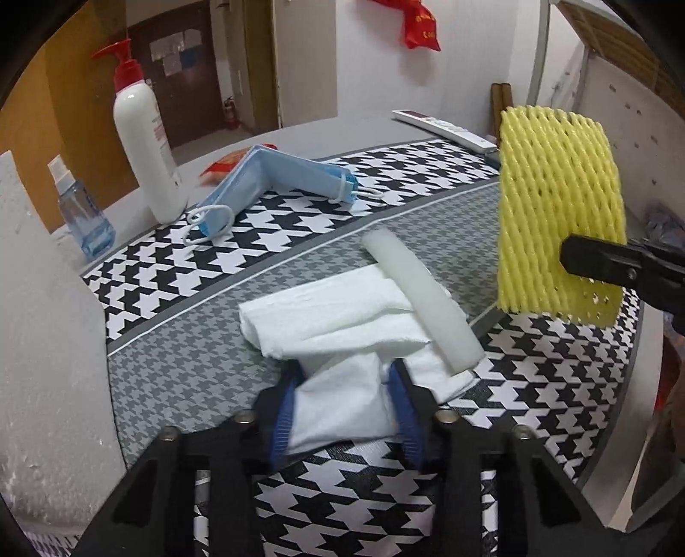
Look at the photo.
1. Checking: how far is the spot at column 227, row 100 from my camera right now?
Approx. 95.5 in
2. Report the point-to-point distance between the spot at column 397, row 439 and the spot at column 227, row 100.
Approx. 150.1 in
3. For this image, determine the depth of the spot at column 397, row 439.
Approx. 4.3 in
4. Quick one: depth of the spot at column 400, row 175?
Approx. 9.8 in
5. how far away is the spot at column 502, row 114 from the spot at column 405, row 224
Approx. 4.6 in
